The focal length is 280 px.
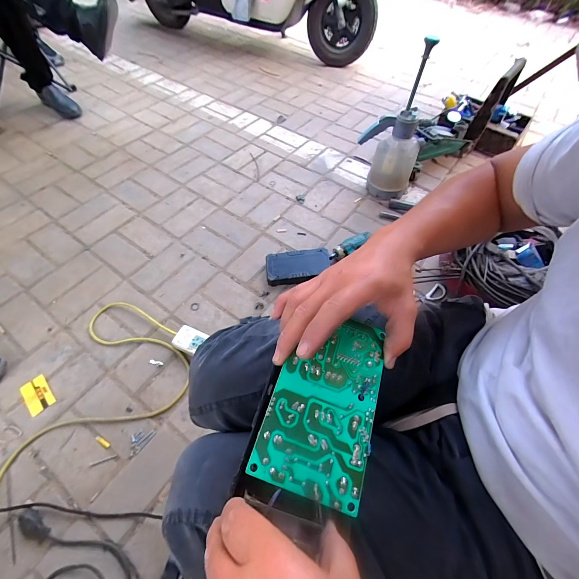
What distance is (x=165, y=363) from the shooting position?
2.332 ft

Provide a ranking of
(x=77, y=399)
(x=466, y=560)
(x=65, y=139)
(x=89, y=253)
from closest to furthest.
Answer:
(x=466, y=560), (x=77, y=399), (x=89, y=253), (x=65, y=139)

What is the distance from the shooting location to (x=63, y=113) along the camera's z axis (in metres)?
1.25

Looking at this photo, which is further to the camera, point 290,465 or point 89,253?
point 89,253

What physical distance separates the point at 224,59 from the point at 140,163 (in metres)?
0.93

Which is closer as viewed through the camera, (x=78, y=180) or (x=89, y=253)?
(x=89, y=253)

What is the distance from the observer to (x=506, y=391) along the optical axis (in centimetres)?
26.5

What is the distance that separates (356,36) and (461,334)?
1.91 m

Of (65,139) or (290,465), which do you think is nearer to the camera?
(290,465)

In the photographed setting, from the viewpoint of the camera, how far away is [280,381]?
0.24 m

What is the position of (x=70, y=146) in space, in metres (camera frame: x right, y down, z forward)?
(-0.901, -0.591, 1.148)

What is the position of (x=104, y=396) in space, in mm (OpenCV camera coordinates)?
(-437, 252, 657)

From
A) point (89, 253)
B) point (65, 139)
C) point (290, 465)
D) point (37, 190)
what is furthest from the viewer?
point (65, 139)

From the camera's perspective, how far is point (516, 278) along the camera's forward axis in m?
0.70

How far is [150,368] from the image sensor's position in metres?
0.70

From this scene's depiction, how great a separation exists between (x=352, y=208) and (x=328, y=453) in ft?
3.12

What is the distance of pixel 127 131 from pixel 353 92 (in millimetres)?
1136

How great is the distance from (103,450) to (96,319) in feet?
1.10

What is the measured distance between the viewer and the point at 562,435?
223 mm

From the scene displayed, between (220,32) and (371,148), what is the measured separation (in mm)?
1342

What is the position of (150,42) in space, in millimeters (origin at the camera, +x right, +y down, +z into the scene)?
(-810, -1437, 1621)

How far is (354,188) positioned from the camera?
1100mm

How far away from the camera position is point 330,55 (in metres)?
1.56
